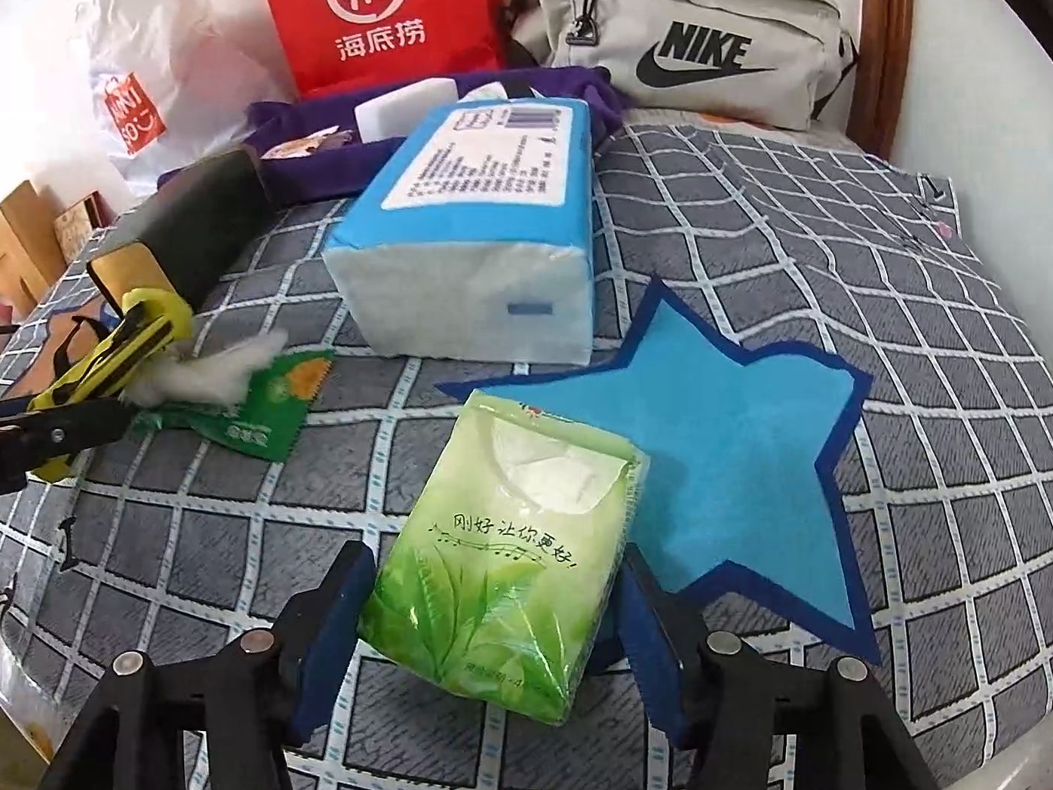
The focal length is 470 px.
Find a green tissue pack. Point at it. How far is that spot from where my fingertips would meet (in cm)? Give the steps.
Where the fingertips would meet: pixel (494, 559), depth ≈ 12.9 cm
Green tissue pack: pixel (491, 590), depth ≈ 10.0 cm
Forward = object depth - fingertip depth = 10.0 - 12.9 = -2.9 cm
Right of the fingertips ≈ -0.1 cm
Down from the fingertips ≈ -0.1 cm
Distance = √(forward² + right² + down²) = √((-2.9)² + (-0.1)² + (-0.1)²) = 2.9 cm
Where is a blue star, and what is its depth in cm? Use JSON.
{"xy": [743, 433], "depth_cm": 13.7}
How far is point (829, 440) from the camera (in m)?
0.129
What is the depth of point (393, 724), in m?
0.105
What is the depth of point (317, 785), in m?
0.094
